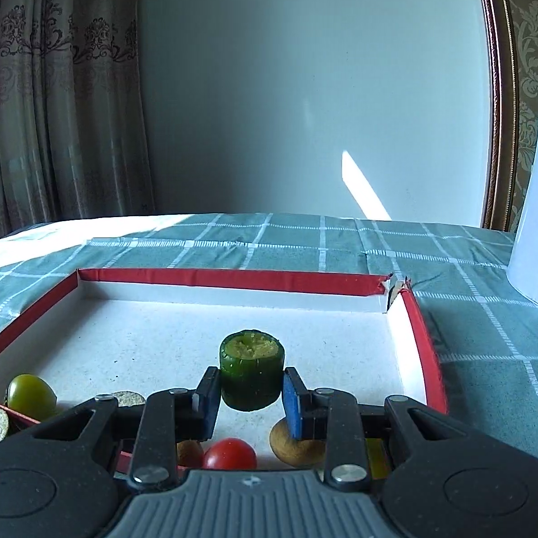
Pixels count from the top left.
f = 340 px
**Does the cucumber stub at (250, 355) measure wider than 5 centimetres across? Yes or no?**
No.

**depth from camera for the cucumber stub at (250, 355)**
12.9 centimetres from the camera.

